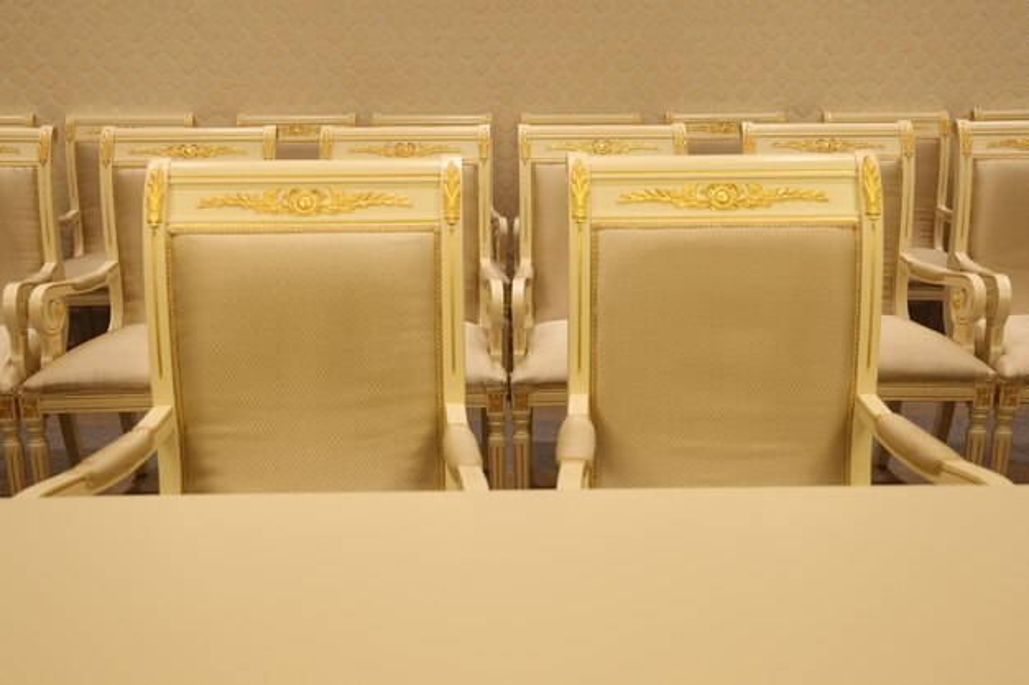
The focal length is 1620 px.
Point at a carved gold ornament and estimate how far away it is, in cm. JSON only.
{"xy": [306, 201], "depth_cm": 279.2}
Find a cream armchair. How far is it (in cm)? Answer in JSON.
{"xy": [299, 332], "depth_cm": 276.3}
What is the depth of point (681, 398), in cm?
281.8
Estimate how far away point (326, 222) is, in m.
2.781
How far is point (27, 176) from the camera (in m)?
4.034
